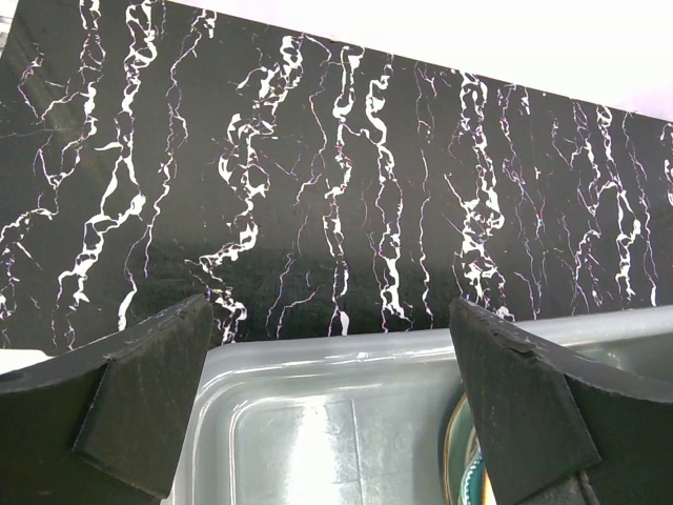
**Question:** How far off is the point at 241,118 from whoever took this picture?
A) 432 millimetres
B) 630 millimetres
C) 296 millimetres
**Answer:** A

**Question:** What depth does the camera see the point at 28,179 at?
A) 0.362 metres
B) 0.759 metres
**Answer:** A

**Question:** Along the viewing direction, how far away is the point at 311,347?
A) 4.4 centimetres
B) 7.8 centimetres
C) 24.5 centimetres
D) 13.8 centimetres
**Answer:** C

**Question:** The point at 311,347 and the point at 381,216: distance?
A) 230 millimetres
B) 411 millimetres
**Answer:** A

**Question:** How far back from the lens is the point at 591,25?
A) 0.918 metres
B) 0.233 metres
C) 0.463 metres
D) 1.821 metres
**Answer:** C

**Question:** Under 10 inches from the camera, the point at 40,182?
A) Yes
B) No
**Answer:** B

